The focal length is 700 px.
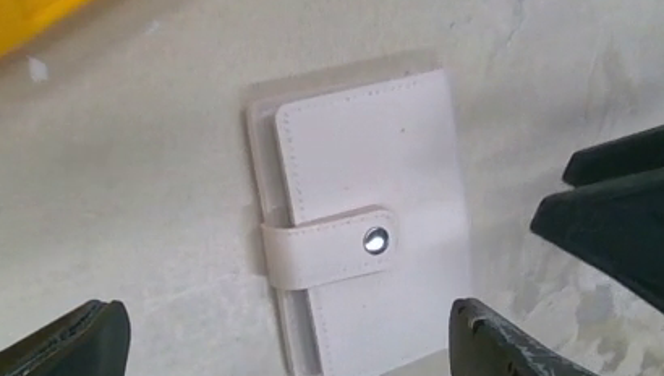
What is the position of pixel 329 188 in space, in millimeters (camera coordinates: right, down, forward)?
(-1, 0, 238)

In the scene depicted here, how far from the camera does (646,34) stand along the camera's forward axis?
323 mm

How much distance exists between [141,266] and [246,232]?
0.04m

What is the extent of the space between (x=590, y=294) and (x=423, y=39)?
0.15m

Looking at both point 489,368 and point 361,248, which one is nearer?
point 489,368

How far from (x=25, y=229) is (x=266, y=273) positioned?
8.2 centimetres

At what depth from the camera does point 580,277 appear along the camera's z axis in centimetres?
32.2

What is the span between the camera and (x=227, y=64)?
0.760 ft

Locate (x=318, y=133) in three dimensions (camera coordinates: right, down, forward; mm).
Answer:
(-5, -18, 235)

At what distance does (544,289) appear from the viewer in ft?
1.03

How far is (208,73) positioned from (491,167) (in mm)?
126

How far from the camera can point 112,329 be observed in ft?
0.44

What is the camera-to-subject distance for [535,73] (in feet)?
0.97

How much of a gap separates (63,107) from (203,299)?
7.7 cm

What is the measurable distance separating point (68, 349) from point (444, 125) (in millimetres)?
178

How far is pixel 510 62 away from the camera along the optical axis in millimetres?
288

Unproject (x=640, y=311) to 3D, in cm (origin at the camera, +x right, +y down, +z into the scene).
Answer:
(15.3, 6.1, 34.5)

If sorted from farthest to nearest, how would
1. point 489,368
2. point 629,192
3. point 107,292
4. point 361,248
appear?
point 361,248, point 107,292, point 629,192, point 489,368

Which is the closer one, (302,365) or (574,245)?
(574,245)

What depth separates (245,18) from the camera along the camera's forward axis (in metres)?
0.23

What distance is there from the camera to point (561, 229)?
0.21 meters

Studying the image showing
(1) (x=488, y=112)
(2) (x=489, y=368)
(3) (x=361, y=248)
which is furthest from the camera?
(1) (x=488, y=112)

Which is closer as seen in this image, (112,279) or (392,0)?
(112,279)
